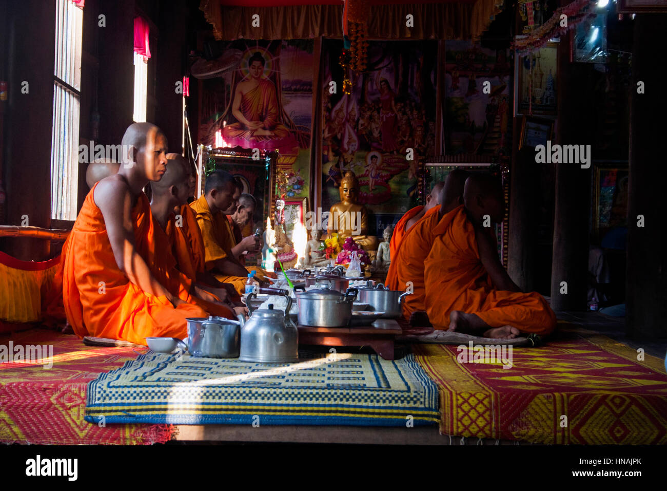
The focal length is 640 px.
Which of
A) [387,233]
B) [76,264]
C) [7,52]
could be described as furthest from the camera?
[387,233]

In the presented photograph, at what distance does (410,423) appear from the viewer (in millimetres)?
2412

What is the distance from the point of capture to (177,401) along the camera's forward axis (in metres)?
2.37

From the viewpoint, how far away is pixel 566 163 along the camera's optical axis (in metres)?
7.28

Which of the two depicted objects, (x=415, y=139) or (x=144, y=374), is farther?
(x=415, y=139)

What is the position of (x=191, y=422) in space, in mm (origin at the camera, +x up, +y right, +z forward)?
(-658, -527, 2361)

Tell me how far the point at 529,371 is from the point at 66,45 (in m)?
5.83

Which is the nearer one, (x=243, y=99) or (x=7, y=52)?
(x=7, y=52)

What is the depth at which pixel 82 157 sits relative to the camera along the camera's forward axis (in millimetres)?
6785

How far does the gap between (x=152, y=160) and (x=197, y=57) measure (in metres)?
8.69

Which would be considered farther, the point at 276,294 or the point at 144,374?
the point at 276,294

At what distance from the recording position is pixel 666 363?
2574mm

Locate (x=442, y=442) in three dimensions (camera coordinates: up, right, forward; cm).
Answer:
(-75, 41, 242)

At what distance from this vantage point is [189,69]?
11.7 meters

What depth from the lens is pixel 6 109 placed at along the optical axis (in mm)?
4227

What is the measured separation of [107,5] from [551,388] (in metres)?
6.86

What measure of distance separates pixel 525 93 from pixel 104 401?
6877 mm

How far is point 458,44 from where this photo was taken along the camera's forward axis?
1156 centimetres

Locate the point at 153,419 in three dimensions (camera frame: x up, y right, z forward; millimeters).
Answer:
(-644, -667, 2352)

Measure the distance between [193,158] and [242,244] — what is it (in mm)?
6199

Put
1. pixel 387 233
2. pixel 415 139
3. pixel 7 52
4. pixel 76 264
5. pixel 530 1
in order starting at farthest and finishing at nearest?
pixel 415 139 → pixel 387 233 → pixel 530 1 → pixel 7 52 → pixel 76 264

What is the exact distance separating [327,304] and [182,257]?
186 centimetres
